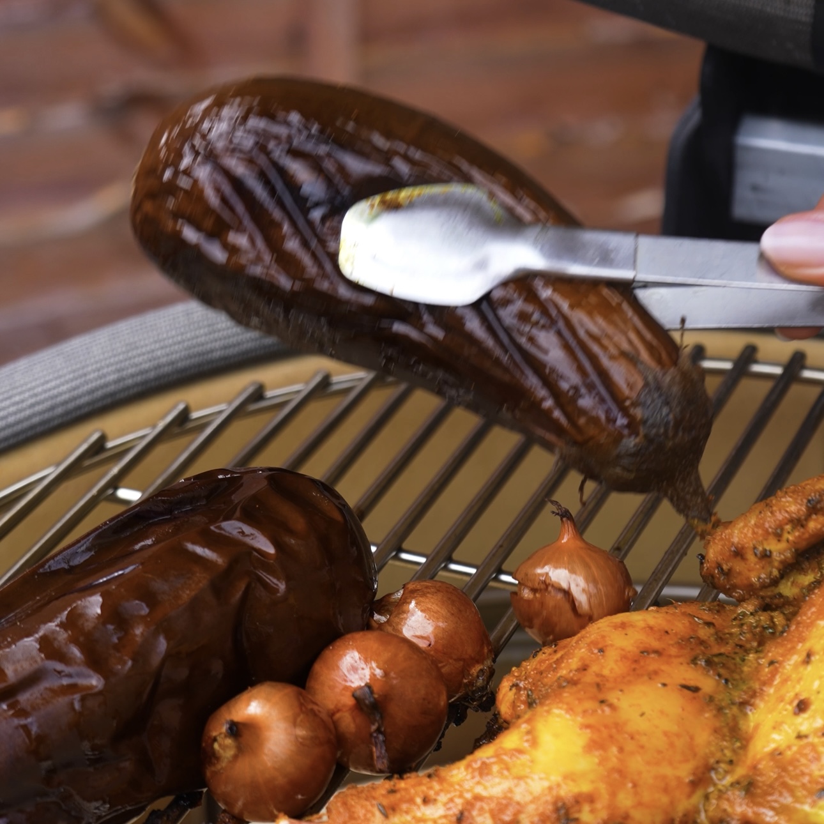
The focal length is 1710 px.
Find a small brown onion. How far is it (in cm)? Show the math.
Pixel: (570, 585)
Edges: (522, 623), (609, 554)
Size in pixels = sqrt((609 - 522)^2 + (623 - 554)^2) = 111 px
Physical size ≈ 3.7 cm
Distance from the camera = focal length * physical size / size in pixels = 1710 * 3.7 / 111 = 57.0 cm
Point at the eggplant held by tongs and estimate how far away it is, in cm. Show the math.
Pixel: (481, 354)
Edges: (160, 128), (704, 445)
Size in pixels = sqrt((704 - 160)^2 + (445 - 128)^2) = 630 px
Physical size ≈ 21.5 cm
Distance from the camera = focal length * physical size / size in pixels = 1710 * 21.5 / 630 = 58.4 cm
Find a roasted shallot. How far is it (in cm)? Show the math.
Pixel: (381, 699)
Edges: (344, 635), (414, 764)
Size in pixels = sqrt((414 - 344)^2 + (764 - 635)^2) = 147 px
Physical size ≈ 4.4 cm
Distance from the camera = focal length * physical size / size in pixels = 1710 * 4.4 / 147 = 51.2 cm
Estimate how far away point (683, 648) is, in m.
0.511
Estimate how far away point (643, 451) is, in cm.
53.8
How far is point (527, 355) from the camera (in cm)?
55.7
